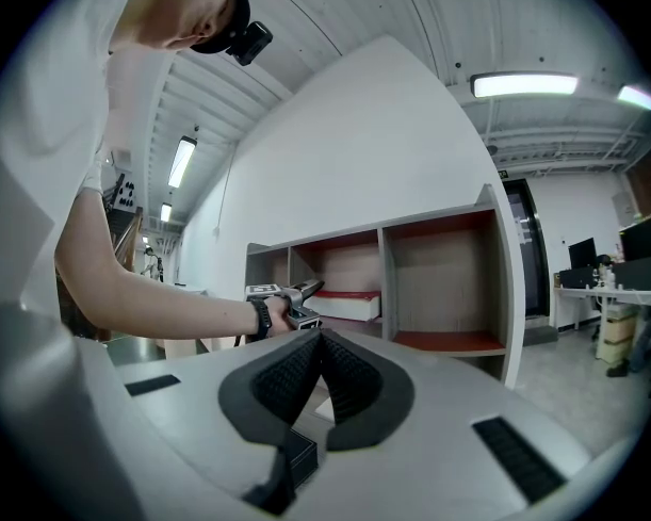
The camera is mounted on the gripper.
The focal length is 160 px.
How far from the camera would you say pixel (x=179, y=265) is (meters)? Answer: 3.517 m
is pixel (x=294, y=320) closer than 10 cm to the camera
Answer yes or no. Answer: No
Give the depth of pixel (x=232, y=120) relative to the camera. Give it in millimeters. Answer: 1310 mm
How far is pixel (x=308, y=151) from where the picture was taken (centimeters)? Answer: 74.0 cm
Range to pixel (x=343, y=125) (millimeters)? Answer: 619 mm
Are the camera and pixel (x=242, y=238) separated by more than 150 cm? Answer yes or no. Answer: No
